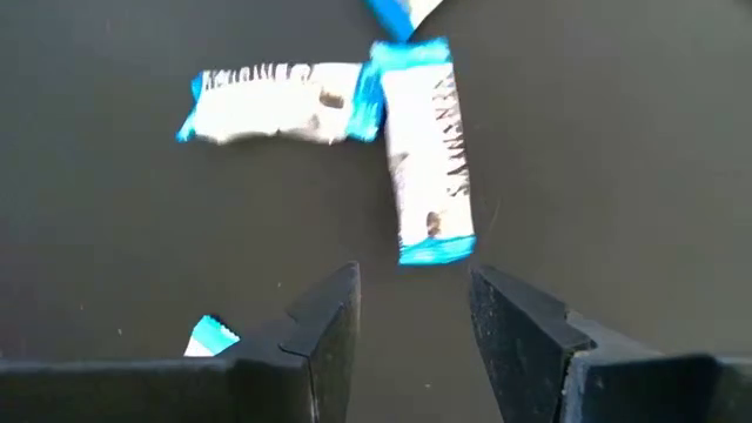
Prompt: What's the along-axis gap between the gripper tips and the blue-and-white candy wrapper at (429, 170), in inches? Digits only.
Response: 2.3

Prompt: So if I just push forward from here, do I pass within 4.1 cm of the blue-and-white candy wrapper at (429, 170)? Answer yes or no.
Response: yes

